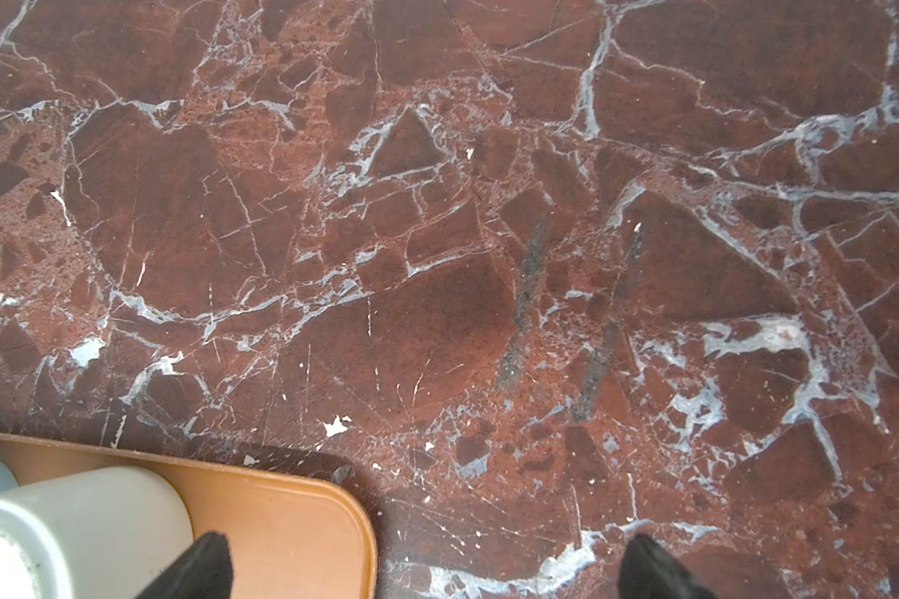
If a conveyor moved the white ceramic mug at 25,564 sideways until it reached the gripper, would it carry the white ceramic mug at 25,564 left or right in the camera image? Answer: right
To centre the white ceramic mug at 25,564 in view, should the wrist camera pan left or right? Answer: left
